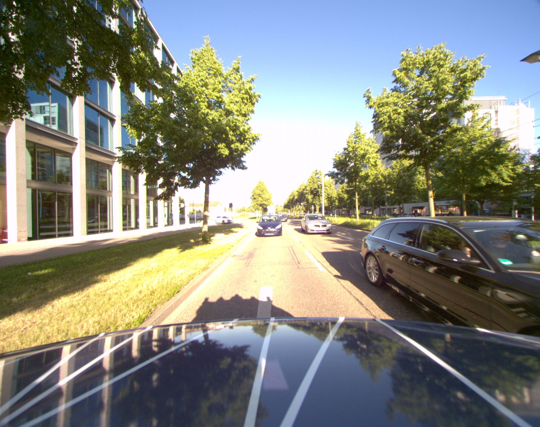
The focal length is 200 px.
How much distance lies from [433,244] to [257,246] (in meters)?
8.26

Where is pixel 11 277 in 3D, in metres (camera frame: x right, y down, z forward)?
(-6.79, 1.69, 5.48)

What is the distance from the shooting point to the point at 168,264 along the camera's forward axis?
22.1ft

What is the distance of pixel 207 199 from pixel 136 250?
13.6 feet

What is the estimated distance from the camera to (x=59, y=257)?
8.66m

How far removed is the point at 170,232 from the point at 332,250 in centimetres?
1680

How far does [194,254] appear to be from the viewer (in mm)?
8285

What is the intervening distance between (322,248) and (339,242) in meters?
1.88

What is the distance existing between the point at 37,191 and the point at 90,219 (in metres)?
4.74

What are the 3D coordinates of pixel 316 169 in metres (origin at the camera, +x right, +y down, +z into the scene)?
(9.34, -8.93, 41.19)

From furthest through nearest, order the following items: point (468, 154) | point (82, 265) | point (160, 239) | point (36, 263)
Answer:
point (468, 154) → point (160, 239) → point (36, 263) → point (82, 265)

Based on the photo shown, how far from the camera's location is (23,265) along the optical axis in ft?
23.9

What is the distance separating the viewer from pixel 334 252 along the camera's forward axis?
27.2 feet

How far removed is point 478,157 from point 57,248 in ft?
107

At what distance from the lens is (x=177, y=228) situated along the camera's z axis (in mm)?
25541

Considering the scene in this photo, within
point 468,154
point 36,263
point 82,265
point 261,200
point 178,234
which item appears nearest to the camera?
point 82,265

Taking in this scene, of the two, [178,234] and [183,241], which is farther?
[178,234]

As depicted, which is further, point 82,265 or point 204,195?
point 204,195

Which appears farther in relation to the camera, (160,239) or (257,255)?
(160,239)

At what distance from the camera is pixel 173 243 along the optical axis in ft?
38.3

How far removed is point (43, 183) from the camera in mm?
14874

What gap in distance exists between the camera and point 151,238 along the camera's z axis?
15242 millimetres

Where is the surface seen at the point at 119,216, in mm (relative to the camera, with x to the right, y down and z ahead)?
(-14064, 326, 19367)
